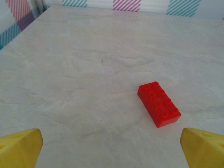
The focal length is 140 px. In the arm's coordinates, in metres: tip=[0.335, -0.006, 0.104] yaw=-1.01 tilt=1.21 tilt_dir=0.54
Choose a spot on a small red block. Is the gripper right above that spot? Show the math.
Small red block: pixel (159, 103)
Spot straight below the gripper: (107, 167)
Error right in the picture ≈ 0.069 m
Error up in the picture ≈ 0.071 m
Picture right, in the arm's axes = (cos(yaw), sin(yaw)) = (cos(-1.01), sin(-1.01)) = (0.532, -0.847)
Picture up, in the arm's axes = (-sin(yaw), cos(yaw)) = (0.847, 0.532)
Move = error right × picture right + error up × picture up = 0.069 × (0.532, -0.847) + 0.071 × (0.847, 0.532) = (0.097, -0.021) m
New position = tip + move = (0.335, -0.006) + (0.097, -0.021) = (0.432, -0.027) m
Length of the move = √(0.097² + (-0.021)²) = 0.099 m
Lined up (within 0.02 m)? 0.099 ≥ 0.02, so no
